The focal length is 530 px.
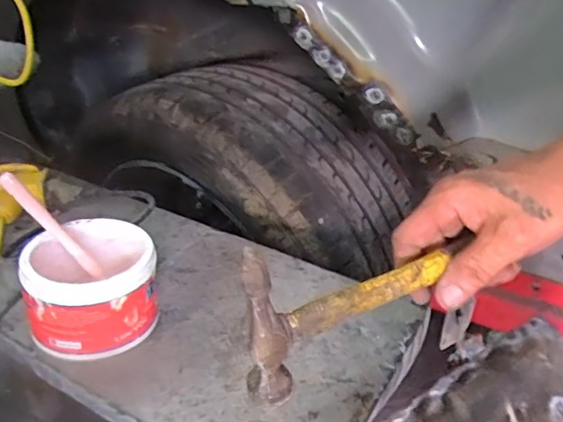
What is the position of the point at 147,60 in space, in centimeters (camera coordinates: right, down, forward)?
(-29.8, -33.6, 117.1)

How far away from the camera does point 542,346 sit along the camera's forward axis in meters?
0.47

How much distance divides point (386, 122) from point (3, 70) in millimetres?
433

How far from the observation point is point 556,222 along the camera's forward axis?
0.32 m

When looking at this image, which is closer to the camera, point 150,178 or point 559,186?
point 559,186

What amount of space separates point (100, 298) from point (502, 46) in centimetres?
44.5

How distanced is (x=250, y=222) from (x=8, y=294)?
31.4 centimetres

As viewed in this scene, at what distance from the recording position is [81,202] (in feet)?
2.10

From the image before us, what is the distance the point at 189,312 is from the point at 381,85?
292 millimetres

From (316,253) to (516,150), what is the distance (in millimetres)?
268

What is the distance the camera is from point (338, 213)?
0.70 meters

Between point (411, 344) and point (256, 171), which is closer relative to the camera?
point (411, 344)

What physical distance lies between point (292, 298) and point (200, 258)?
0.12 meters

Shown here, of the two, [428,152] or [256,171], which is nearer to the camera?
[428,152]

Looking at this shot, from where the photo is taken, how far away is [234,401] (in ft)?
1.33

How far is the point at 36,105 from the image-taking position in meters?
1.16

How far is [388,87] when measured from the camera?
0.53 metres

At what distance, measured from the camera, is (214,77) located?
814 millimetres

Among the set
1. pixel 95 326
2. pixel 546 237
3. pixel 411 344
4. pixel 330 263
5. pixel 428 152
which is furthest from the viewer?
pixel 330 263

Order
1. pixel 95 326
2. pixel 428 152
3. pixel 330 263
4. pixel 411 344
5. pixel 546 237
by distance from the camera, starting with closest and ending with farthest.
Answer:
pixel 546 237, pixel 95 326, pixel 411 344, pixel 428 152, pixel 330 263

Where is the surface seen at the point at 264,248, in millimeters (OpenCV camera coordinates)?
(-18, 41, 573)

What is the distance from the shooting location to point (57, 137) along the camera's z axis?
1.15 m

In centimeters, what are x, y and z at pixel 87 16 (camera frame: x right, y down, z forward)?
(-36.9, -36.9, 99.6)
